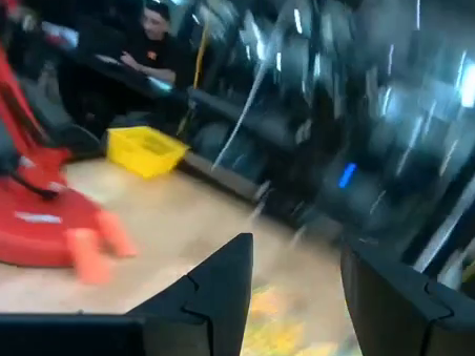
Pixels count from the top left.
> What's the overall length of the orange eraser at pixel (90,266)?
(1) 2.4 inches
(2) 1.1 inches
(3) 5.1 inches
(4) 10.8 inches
1
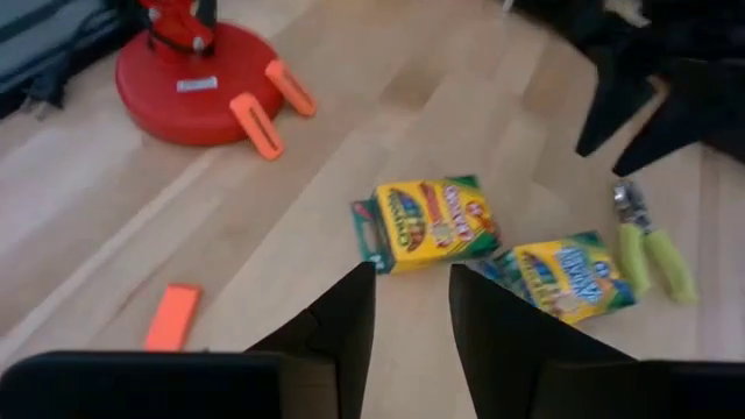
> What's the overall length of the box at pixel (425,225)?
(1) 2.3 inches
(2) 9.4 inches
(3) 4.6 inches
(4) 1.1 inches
3
